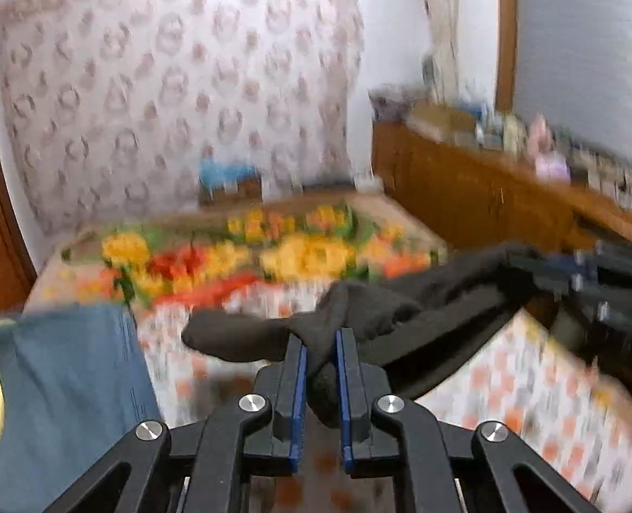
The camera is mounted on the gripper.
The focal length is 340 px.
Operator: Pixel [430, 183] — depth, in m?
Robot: It's about 1.760 m away.
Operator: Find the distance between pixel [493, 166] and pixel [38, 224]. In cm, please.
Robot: Around 251.9 cm.
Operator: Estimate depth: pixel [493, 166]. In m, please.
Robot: I'd say 1.333 m.
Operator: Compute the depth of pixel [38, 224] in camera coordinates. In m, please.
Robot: Approximately 1.542 m.
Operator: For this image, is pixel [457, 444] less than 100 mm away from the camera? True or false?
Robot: True
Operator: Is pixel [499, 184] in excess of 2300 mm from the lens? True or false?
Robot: False
